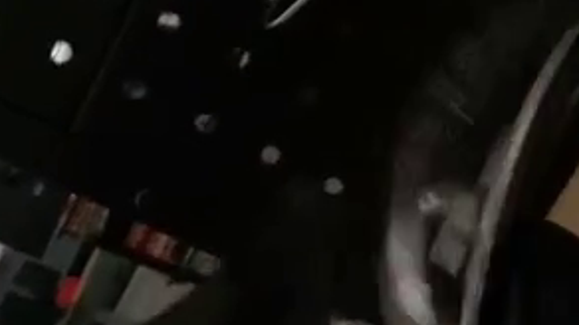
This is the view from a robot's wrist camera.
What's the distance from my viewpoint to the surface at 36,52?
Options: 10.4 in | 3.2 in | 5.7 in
10.4 in
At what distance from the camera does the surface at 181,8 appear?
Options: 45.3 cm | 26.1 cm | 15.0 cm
26.1 cm
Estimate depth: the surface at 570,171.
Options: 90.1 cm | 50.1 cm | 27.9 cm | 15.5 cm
27.9 cm
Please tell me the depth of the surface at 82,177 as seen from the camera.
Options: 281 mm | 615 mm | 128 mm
281 mm
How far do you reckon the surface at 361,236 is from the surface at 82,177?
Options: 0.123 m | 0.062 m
0.123 m
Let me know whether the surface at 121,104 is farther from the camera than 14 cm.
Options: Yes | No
Yes
